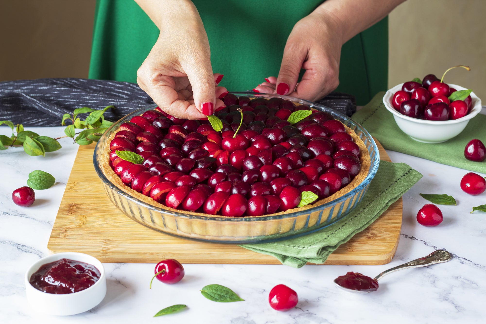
Question: To grasp the white ceramic bowl @ x=430, y=126, what opening width is needed? Round it.
Answer: 0.10 meters

Question: How long do you think the golden pastry crust @ x=321, y=202 is? Round it.
Answer: 0.26 meters

Question: Need the farther of the cherry tart and the white ceramic bowl @ x=430, y=126 from the camera.
Answer: the white ceramic bowl

Question: Checking: how far is the golden pastry crust @ x=321, y=202 from my camera right now? Round it.
Answer: 0.64 meters

Question: How long is the cherry tart in actual size? Round it.
Answer: 0.27 meters

Question: I want to know how far the green cloth napkin @ x=349, y=224 is from the camera. Round it.
Answer: 0.65 meters

